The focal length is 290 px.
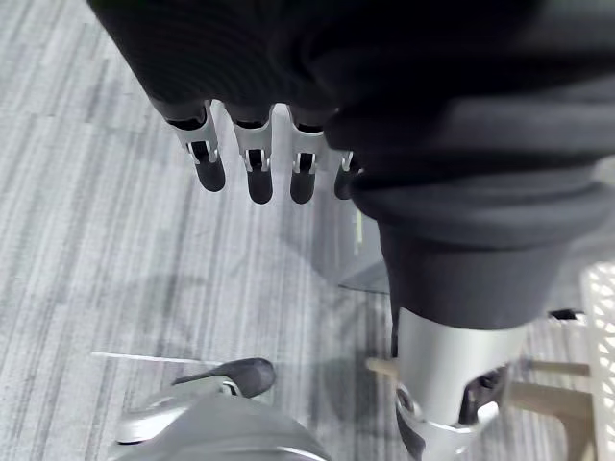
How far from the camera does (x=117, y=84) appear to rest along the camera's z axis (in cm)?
63.4

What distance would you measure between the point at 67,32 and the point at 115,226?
0.48 metres

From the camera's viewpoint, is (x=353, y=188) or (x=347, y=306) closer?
(x=353, y=188)

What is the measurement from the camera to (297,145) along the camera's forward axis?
12.5 cm

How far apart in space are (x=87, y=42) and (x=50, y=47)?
0.08 meters

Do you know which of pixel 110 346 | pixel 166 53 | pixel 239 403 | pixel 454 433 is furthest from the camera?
pixel 110 346

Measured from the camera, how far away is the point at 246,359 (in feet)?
1.75

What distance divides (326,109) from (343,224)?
23.40 inches

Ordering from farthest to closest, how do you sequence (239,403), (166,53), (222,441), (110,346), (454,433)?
(110,346)
(239,403)
(222,441)
(454,433)
(166,53)

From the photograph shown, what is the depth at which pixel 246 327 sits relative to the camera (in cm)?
55.7

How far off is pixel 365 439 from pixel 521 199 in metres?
0.63

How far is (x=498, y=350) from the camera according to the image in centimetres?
7.8

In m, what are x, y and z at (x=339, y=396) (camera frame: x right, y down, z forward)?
(0.049, 0.302, 0.557)

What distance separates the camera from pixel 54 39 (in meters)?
0.63

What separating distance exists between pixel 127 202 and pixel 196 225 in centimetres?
13.8

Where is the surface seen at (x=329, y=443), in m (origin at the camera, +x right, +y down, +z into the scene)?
(0.027, 0.374, 0.530)

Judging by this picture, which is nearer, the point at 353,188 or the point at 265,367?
the point at 353,188

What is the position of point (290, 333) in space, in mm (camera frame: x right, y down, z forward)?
(-47, 186, 570)

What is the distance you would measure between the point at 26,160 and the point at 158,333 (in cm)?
42.4

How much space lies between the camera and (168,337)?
1.721ft

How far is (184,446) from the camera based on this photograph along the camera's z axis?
0.20 meters

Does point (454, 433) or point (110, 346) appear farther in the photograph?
point (110, 346)

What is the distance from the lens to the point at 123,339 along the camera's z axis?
50.8cm
